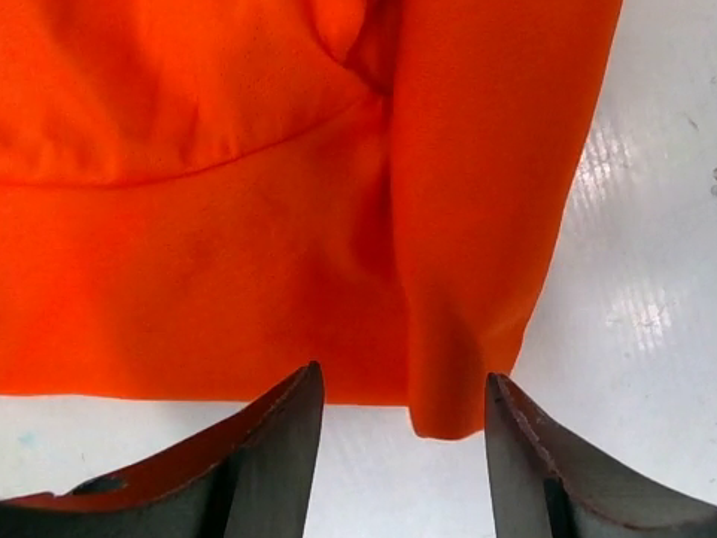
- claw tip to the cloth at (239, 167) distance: 9.6 centimeters
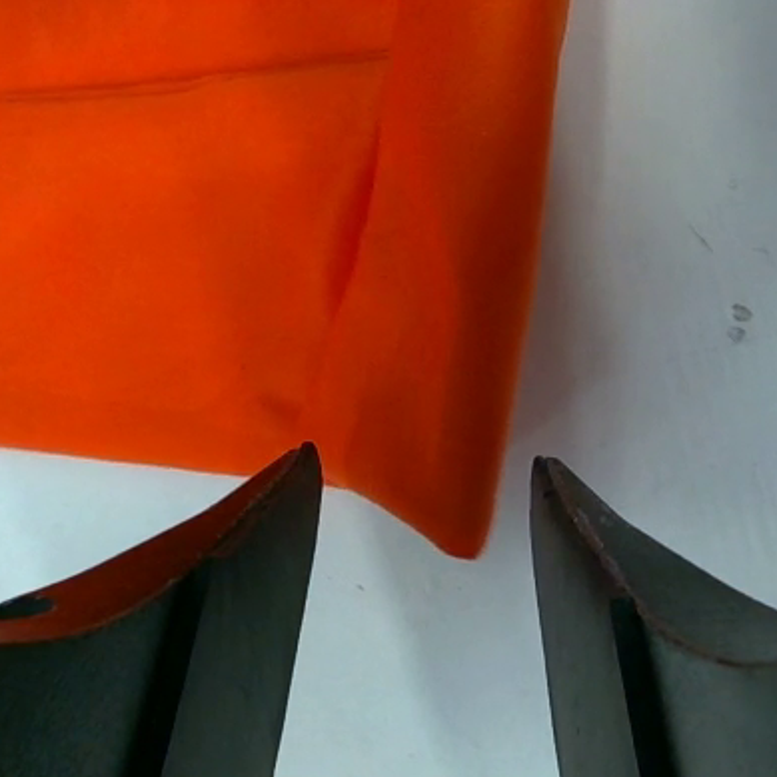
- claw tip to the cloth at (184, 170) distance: 12.2 centimeters
